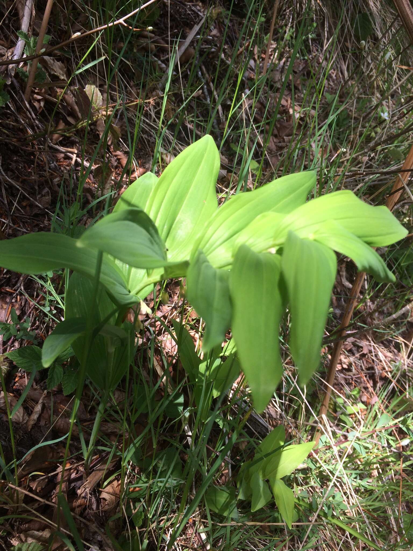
Input: How much greater is the camera distance to the spot at 51,164 than to the spot at 209,167?
a: 0.13 meters b: 0.07 meters
Output: a: 0.13 meters
Input: How far from the spot at 4,203 is the curled dry leaf seen at 35,412?
a: 0.86 meters b: 1.87 meters c: 0.39 meters d: 0.18 meters
Output: d: 0.18 meters
Input: What distance separates the curled dry leaf seen at 35,412 from the camera?
a: 0.35 meters b: 0.21 meters
Output: a: 0.35 meters
